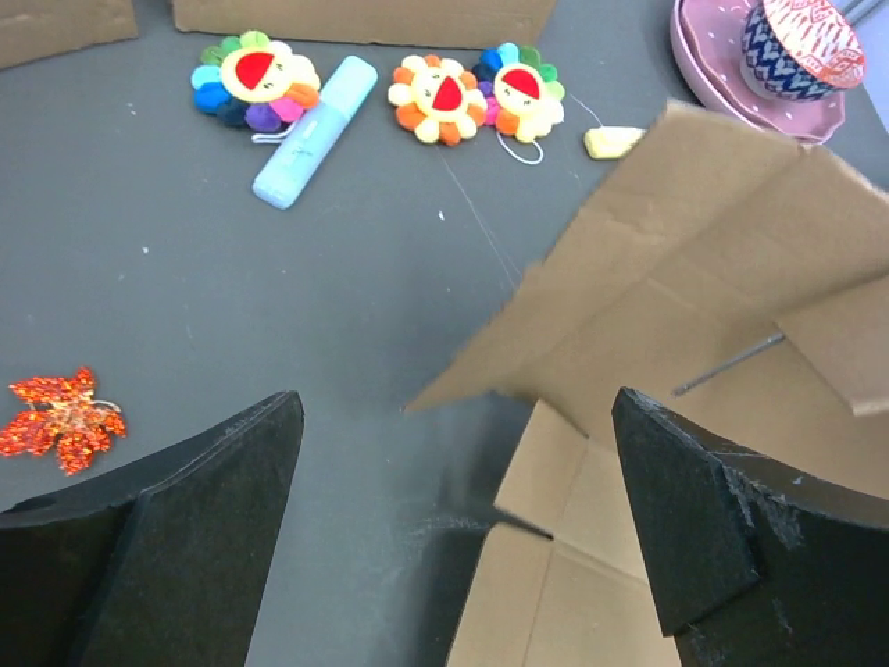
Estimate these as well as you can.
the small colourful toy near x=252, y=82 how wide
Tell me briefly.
Close to 6.8 centimetres.

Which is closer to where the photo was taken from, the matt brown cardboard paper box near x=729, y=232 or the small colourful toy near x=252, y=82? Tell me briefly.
The matt brown cardboard paper box.

